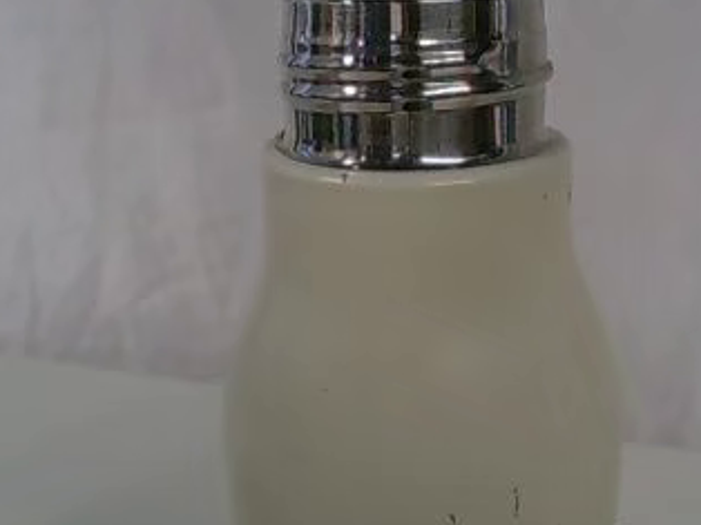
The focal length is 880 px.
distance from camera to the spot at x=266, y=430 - 129 mm
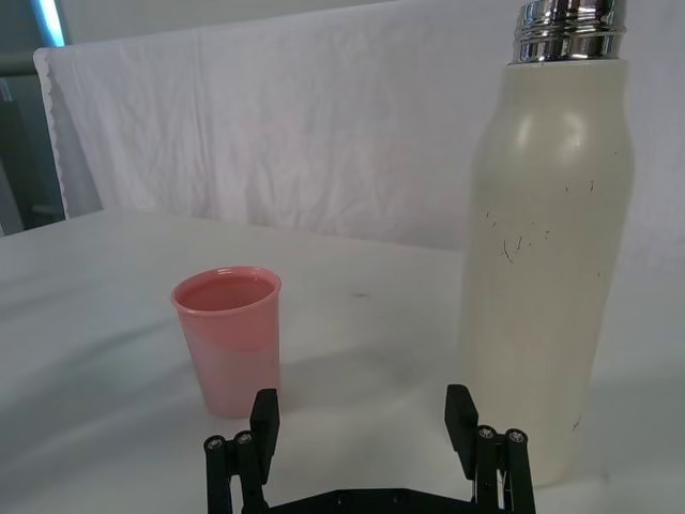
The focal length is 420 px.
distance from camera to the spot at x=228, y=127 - 727 mm
